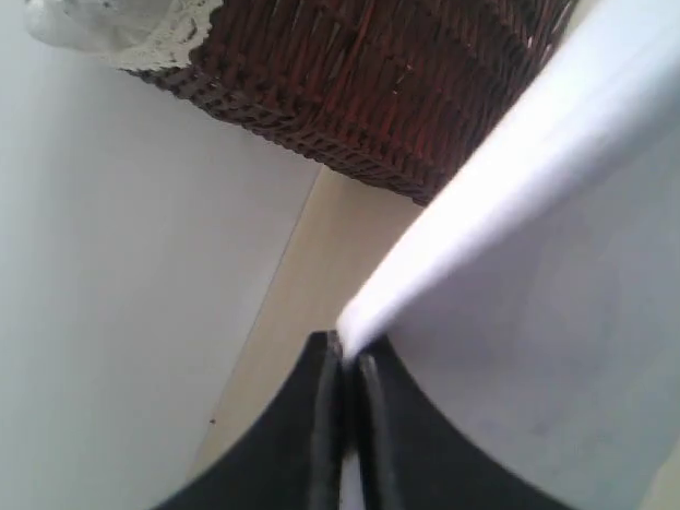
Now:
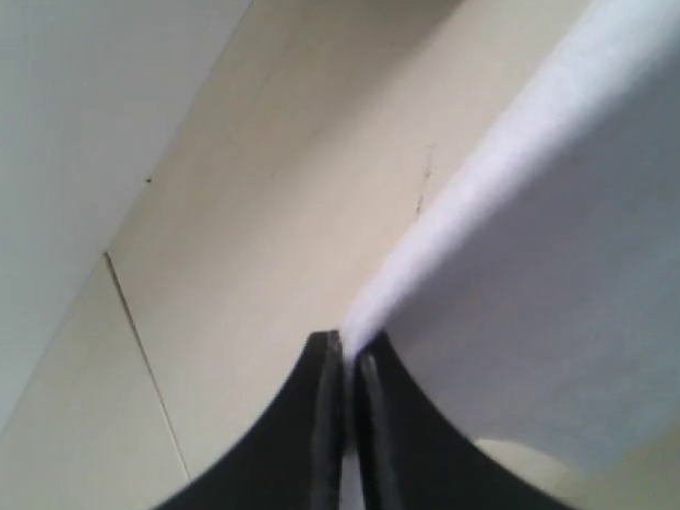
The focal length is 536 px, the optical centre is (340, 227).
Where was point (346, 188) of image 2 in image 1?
hidden
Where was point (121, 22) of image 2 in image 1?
[166, 293]
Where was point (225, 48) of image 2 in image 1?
[255, 293]
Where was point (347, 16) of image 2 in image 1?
[361, 253]
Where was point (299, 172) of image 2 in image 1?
hidden
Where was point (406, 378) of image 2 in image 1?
on the gripper
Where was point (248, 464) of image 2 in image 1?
on the gripper
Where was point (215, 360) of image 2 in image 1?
out of view
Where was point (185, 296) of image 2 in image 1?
out of view
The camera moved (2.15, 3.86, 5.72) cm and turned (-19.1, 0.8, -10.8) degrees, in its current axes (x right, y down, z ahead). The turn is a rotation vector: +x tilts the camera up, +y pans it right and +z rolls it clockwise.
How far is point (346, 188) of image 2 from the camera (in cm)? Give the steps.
Match in image 1: hidden, so can't triangulate
Depth ≈ 48.5 cm
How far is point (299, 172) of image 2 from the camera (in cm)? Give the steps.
Match in image 1: hidden, so can't triangulate
Depth ≈ 53.2 cm
